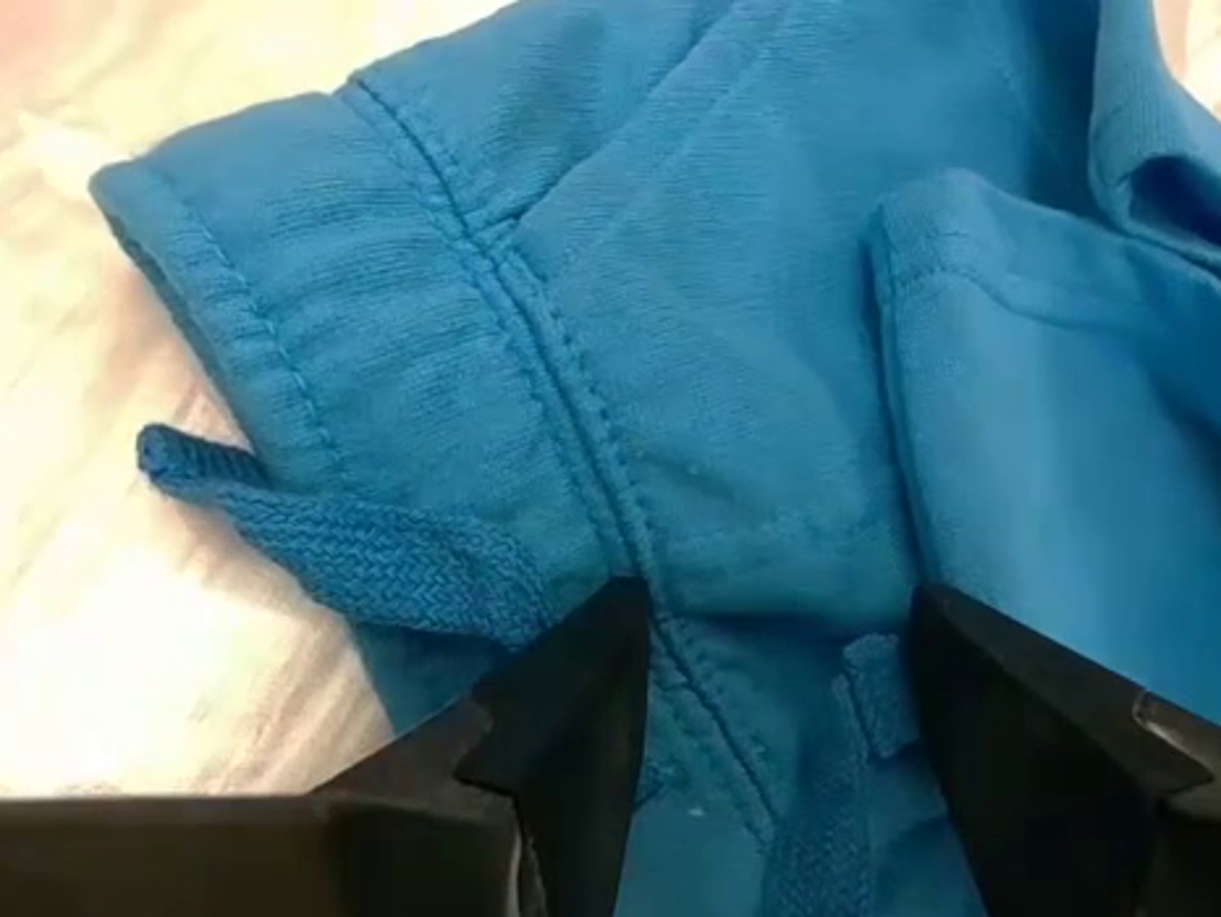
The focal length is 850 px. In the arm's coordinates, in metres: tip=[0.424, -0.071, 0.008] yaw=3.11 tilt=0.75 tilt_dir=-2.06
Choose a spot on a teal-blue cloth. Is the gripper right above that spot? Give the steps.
Teal-blue cloth: pixel (789, 305)
Where the gripper would land: (774, 629)
Gap right in the image ≈ 0.004 m
Gap up in the image ≈ 0.048 m
Image right, in the arm's axes = (cos(yaw), sin(yaw)) = (cos(3.11), sin(3.11)) = (-1.000, 0.032)
Image up, in the arm's axes = (-sin(yaw), cos(yaw)) = (-0.032, -1.000)
Move = gap right × image right + gap up × image up = 0.004 × (-1.000, 0.032) + 0.048 × (-0.032, -1.000) = (-0.006, -0.048) m
New position = tip + move = (0.424, -0.071) + (-0.006, -0.048) = (0.418, -0.119) m
Length of the move = √((-0.006)² + (-0.048)²) = 0.048 m
Lined up (within 0.02 m)? 0.048 ≥ 0.02, so no
